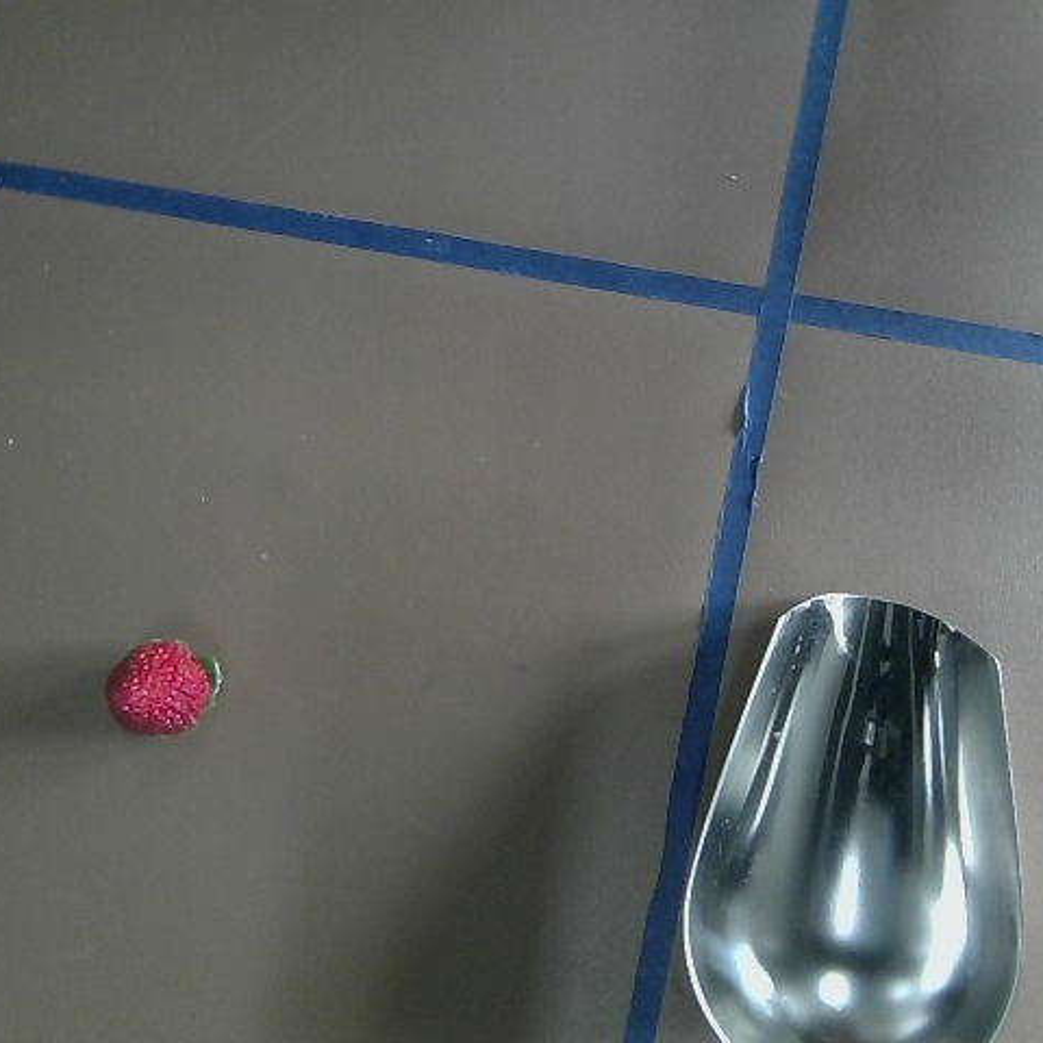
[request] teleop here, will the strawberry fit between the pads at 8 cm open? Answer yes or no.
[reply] yes
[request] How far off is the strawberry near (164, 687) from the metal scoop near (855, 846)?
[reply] roughly 22.5 cm
